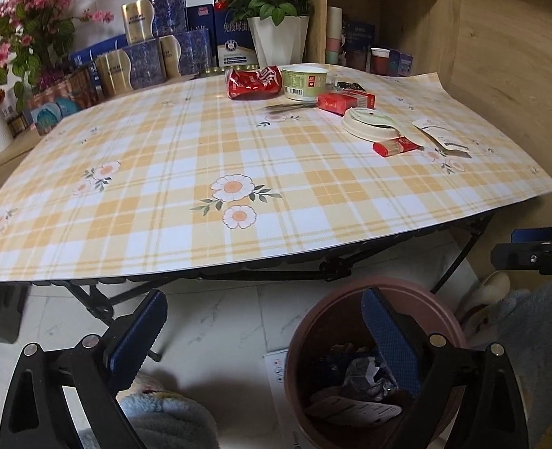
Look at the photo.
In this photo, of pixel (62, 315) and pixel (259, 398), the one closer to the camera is pixel (259, 398).
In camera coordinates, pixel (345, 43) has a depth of 0.732 m.
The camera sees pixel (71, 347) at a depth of 0.492 m.
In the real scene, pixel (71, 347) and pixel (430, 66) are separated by 1.509 m, point to point.
